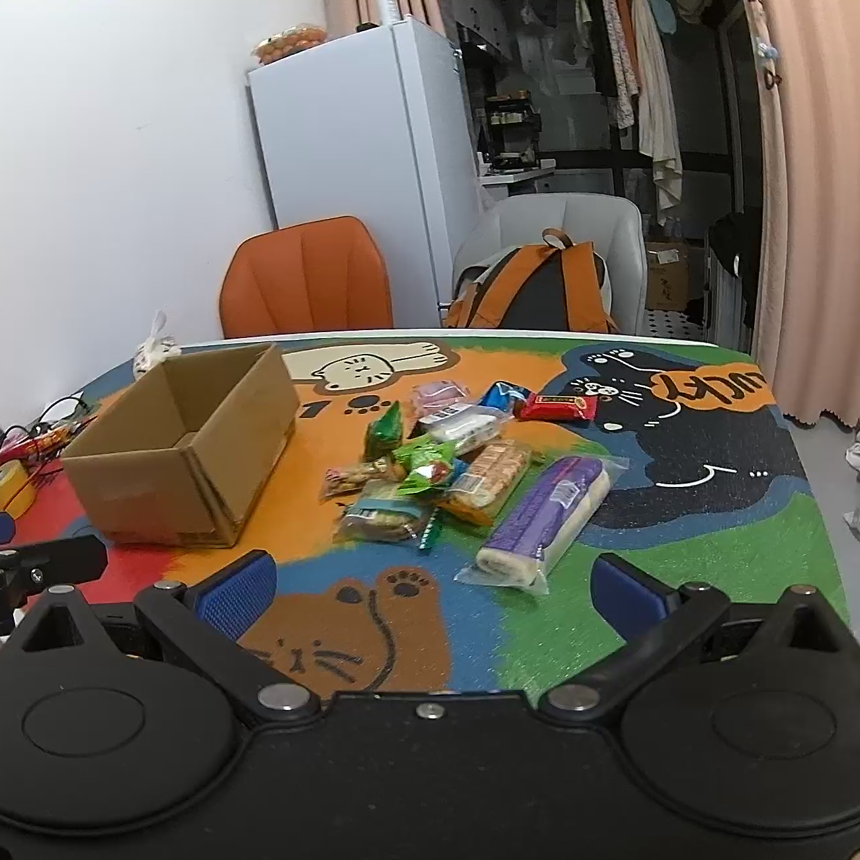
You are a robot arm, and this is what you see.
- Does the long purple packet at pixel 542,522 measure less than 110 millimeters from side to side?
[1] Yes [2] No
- 1
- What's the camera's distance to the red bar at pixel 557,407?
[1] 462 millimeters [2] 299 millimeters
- 1
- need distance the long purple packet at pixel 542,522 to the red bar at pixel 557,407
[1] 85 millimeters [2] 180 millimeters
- 2
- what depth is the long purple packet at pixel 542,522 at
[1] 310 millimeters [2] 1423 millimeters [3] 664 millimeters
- 1
